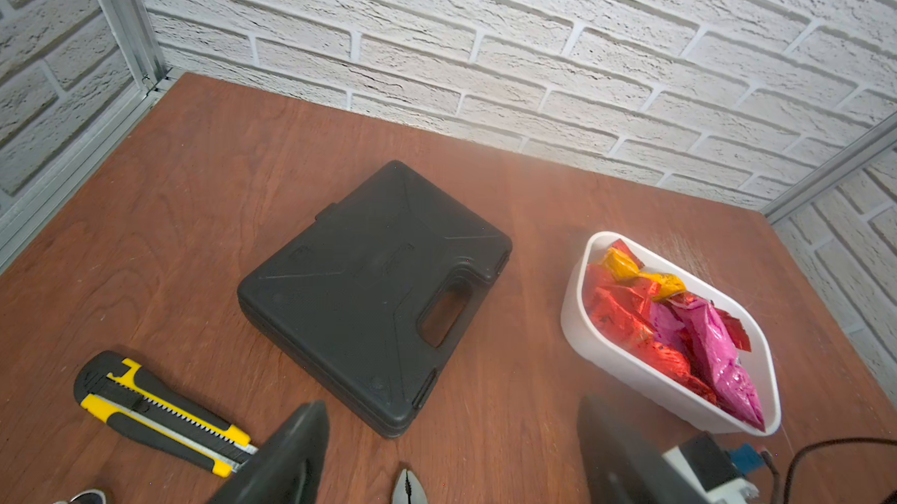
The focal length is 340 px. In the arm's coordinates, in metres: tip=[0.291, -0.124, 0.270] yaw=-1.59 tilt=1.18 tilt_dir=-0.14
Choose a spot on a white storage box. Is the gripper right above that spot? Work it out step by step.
White storage box: pixel (575, 305)
Where the gripper would land: (370, 486)
Error right in the image ≈ 0.202 m
Error up in the image ≈ 0.154 m
Image right, in the arm's axes = (cos(yaw), sin(yaw)) = (cos(-1.59), sin(-1.59)) = (-0.019, -1.000)
Image up, in the arm's axes = (-sin(yaw), cos(yaw)) = (1.000, -0.019)
Move = error right · image right + error up · image up = 0.202 · (-0.019, -1.000) + 0.154 · (1.000, -0.019) = (0.150, -0.205) m
New position = tip + move = (0.291, -0.124) + (0.150, -0.205) = (0.441, -0.329) m
Distance to move = √(0.150² + (-0.205)²) = 0.254 m
Lined up (within 0.02 m)? 0.254 ≥ 0.02, so no
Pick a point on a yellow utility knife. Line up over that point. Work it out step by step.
Yellow utility knife: pixel (161, 412)
Where the gripper would land: (370, 486)
Error right in the image ≈ -0.174 m
Error up in the image ≈ 0.042 m
Image right, in the arm's axes = (cos(yaw), sin(yaw)) = (cos(-1.59), sin(-1.59)) = (-0.019, -1.000)
Image up, in the arm's axes = (-sin(yaw), cos(yaw)) = (1.000, -0.019)
Move = error right · image right + error up · image up = -0.174 · (-0.019, -1.000) + 0.042 · (1.000, -0.019) = (0.045, 0.173) m
New position = tip + move = (0.291, -0.124) + (0.045, 0.173) = (0.336, 0.049) m
Distance to move = √(0.045² + 0.173²) = 0.179 m
Lined up to begin with (within 0.02 m)? 0.179 ≥ 0.02, so no
